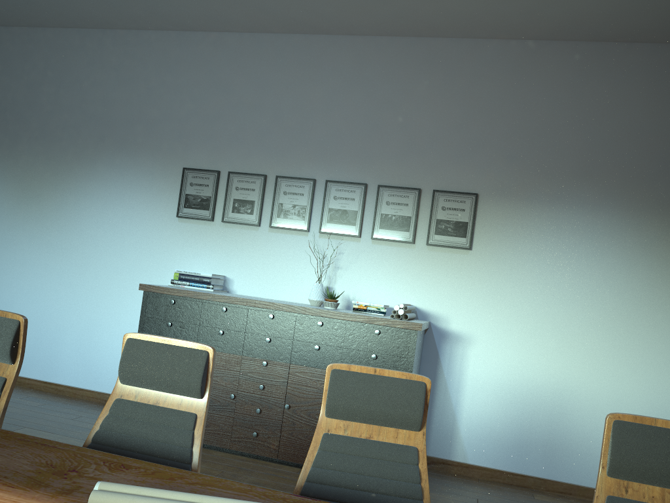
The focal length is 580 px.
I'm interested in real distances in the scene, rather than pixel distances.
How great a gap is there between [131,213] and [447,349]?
3.31 meters

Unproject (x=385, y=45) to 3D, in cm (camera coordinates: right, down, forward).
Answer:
(45, -209, 521)

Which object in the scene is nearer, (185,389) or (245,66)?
(185,389)

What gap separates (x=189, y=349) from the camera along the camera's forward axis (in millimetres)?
2226

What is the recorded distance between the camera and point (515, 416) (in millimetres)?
4798

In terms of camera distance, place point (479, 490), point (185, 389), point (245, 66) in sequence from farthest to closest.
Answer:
point (245, 66)
point (479, 490)
point (185, 389)

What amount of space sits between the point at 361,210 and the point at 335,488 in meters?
3.38

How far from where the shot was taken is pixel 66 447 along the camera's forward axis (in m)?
1.81

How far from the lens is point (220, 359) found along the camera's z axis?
463 centimetres

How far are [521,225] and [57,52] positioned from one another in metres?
4.96

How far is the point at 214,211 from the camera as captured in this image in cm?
551

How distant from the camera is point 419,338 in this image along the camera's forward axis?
14.9 feet

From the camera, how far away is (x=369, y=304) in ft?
15.8

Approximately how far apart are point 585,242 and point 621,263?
32 cm

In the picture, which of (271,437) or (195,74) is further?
(195,74)

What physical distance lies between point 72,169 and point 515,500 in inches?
202

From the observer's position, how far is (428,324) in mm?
4920

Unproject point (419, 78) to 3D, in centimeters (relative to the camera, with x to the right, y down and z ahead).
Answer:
(74, -176, 512)

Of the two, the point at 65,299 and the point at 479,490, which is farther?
the point at 65,299

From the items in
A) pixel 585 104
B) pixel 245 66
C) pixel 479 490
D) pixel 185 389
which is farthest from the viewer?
pixel 245 66

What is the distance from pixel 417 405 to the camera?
2122 mm

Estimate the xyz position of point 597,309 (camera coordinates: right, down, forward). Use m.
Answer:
(2.13, 0.25, 4.69)

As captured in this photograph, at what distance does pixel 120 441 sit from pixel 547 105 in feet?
14.0
